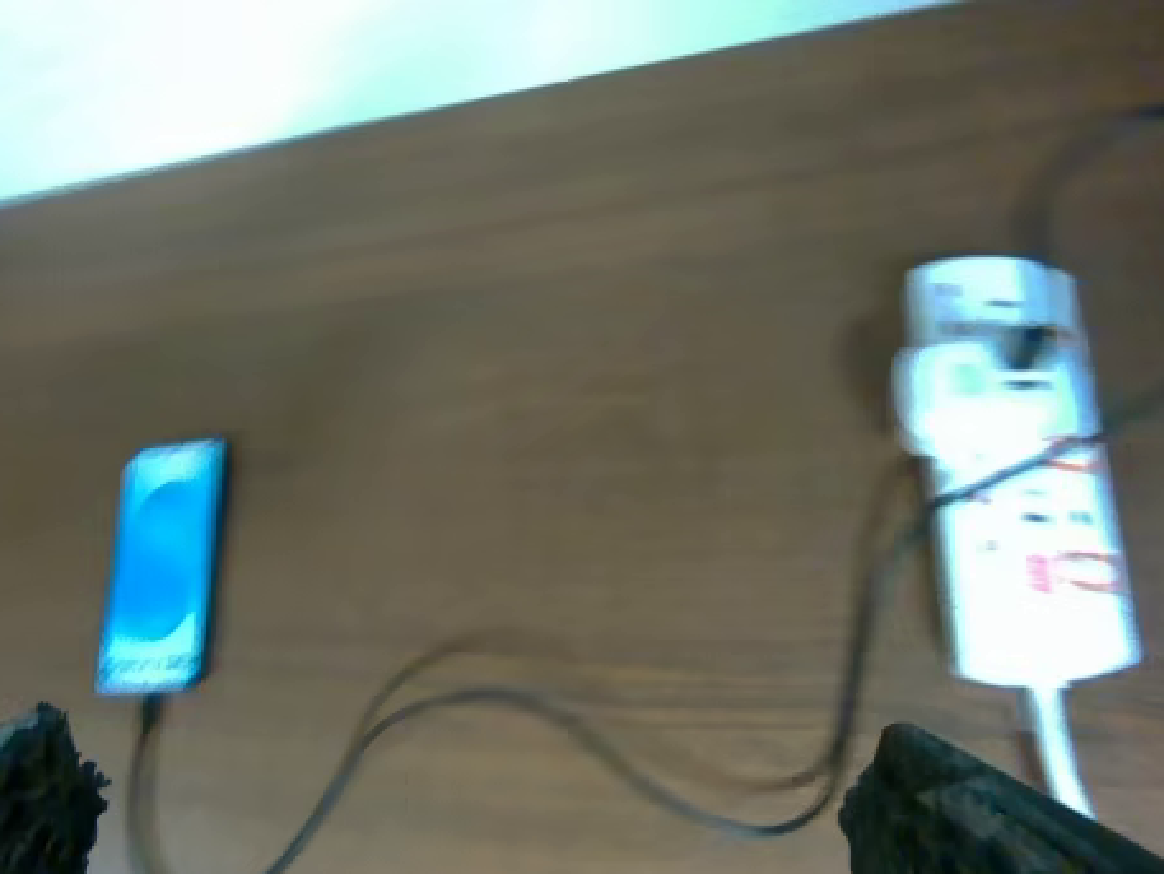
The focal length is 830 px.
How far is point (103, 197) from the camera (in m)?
0.689
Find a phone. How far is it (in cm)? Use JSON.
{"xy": [171, 487], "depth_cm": 54.8}
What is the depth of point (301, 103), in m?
0.599
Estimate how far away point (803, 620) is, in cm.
40.9
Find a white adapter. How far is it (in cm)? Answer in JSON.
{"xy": [992, 368], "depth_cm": 36.5}
